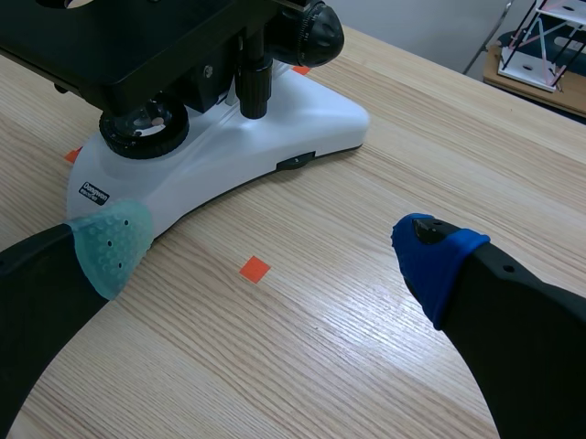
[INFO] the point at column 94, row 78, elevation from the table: 0.18 metres
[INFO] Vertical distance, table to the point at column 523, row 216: 0.00 metres
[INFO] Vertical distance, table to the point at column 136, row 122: 0.09 metres
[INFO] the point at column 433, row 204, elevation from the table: 0.00 metres
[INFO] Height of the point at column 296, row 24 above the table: 0.15 metres
